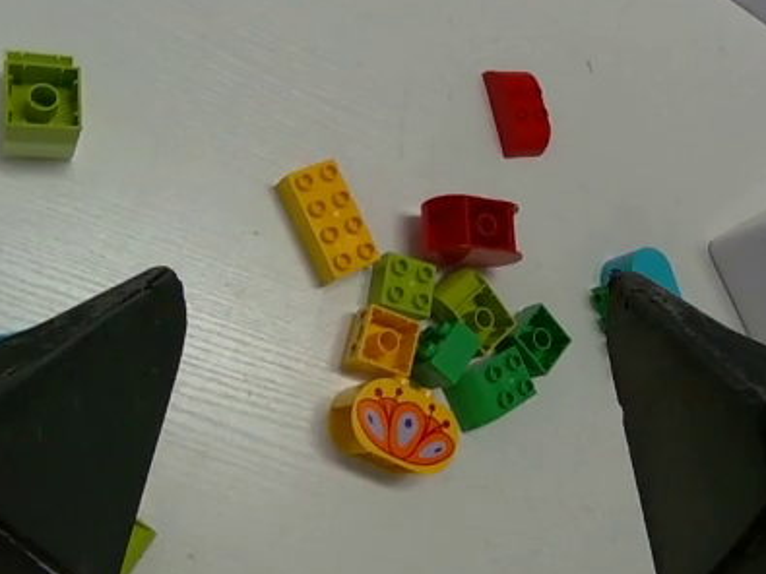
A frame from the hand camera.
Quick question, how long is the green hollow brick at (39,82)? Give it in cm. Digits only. 5.0
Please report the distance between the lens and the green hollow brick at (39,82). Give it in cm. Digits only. 34.9
